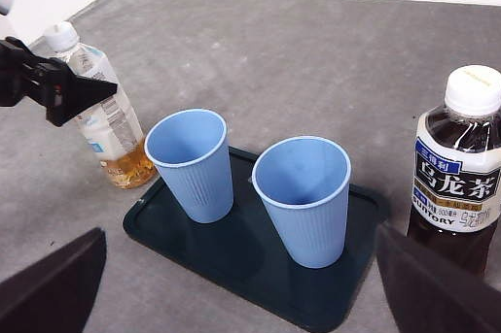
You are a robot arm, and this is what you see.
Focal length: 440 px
1. For 'the gripper does not have the dark bottle located at (467,139) on its ___ side' to be accurate in the camera view, which word goes in the blank, left or right?
left
2. With y growing downward, would a filter keeping objects whose y is greater than the y of the white ribbed cap located at (476,87) keep the dark bottle located at (467,139)?
yes
